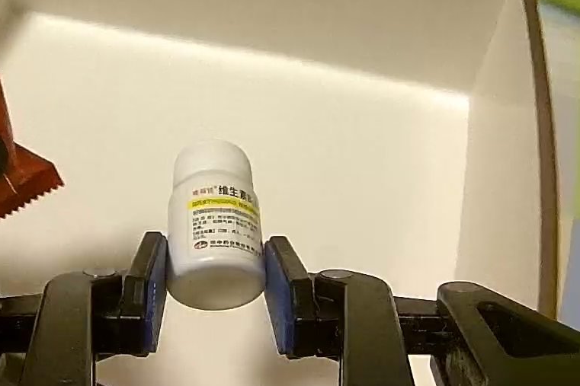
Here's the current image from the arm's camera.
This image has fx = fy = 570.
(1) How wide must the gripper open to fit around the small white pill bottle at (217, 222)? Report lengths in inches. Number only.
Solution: 0.9
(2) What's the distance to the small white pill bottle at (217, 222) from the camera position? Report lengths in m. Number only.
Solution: 0.127
